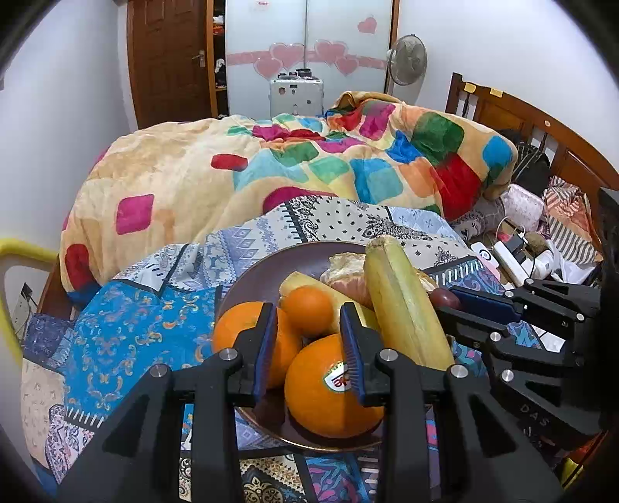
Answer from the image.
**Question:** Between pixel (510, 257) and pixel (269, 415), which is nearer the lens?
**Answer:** Pixel (269, 415).

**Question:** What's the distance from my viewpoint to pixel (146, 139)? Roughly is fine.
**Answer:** 49 cm.

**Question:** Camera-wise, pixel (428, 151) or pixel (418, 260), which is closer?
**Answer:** Pixel (418, 260).

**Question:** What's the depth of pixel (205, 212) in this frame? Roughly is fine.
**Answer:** 39 cm.

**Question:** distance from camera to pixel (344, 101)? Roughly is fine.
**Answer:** 89 cm.

